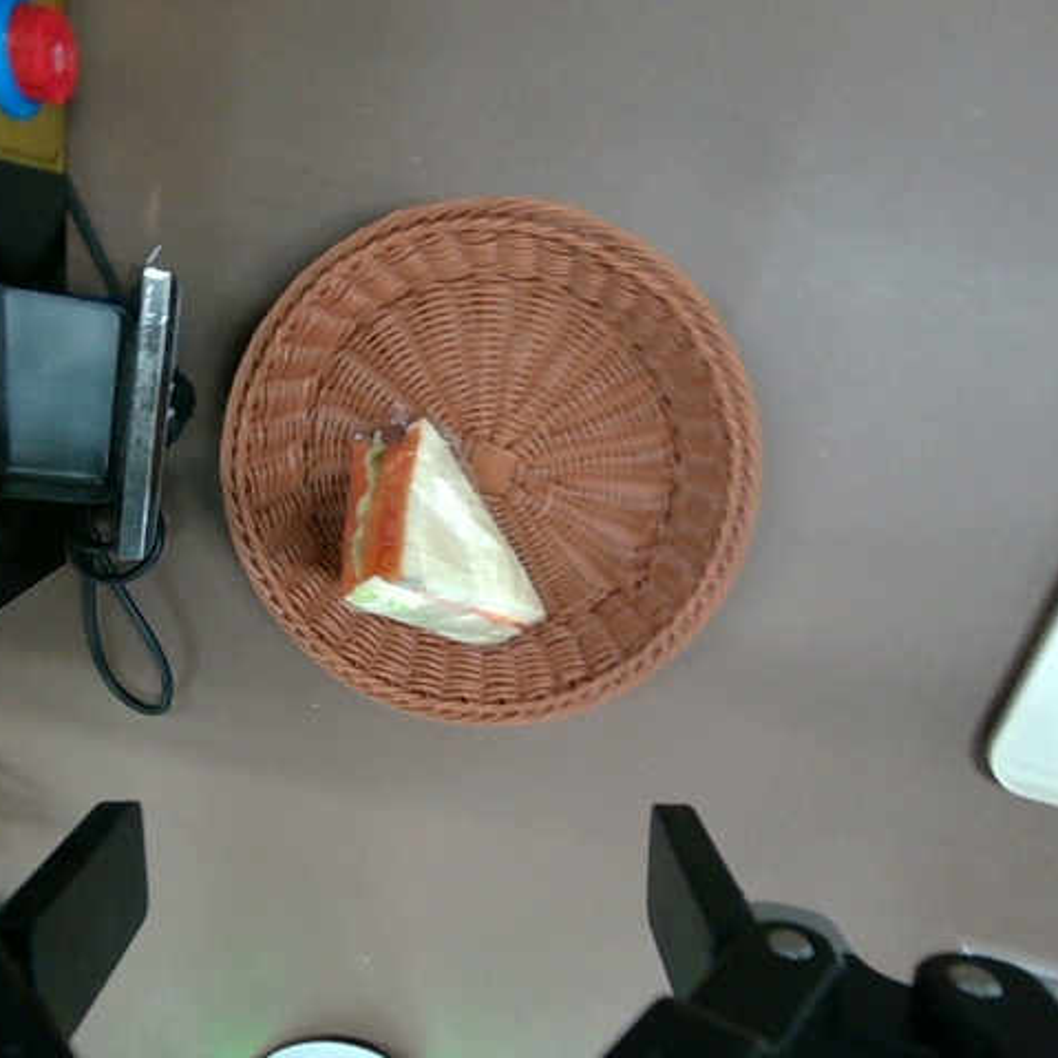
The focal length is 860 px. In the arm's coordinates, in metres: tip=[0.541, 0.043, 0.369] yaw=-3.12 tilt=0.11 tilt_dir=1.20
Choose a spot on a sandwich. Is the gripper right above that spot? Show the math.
Sandwich: at (442, 540)
Spot straight below the gripper: (467, 477)
Error right in the image ≈ -0.012 m
Error up in the image ≈ -0.024 m
Image right, in the arm's axes = (cos(yaw), sin(yaw)) = (cos(-3.12), sin(-3.12)) = (-1.000, -0.022)
Image up, in the arm's axes = (-sin(yaw), cos(yaw)) = (0.022, -1.000)
Move = error right × image right + error up × image up = -0.012 × (-1.000, -0.022) + (-0.024) × (0.022, -1.000) = (0.011, 0.024) m
New position = tip + move = (0.541, 0.043) + (0.011, 0.024) = (0.552, 0.067) m
Distance to move = √(0.011² + 0.024²) = 0.026 m
Lined up (within 0.02 m)? 0.026 ≥ 0.02, so no
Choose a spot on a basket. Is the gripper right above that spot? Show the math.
Basket: at (639, 396)
Spot straight below the gripper: (467, 477)
Error right in the image ≈ 0.098 m
Error up in the image ≈ 0.040 m
Image right, in the arm's axes = (cos(yaw), sin(yaw)) = (cos(-3.12), sin(-3.12)) = (-1.000, -0.022)
Image up, in the arm's axes = (-sin(yaw), cos(yaw)) = (0.022, -1.000)
Move = error right × image right + error up × image up = 0.098 × (-1.000, -0.022) + 0.040 × (0.022, -1.000) = (-0.097, -0.042) m
New position = tip + move = (0.541, 0.043) + (-0.097, -0.042) = (0.444, 0.001) m
Distance to move = √((-0.097)² + (-0.042)²) = 0.106 m
Lined up (within 0.02 m)? 0.106 ≥ 0.02, so no
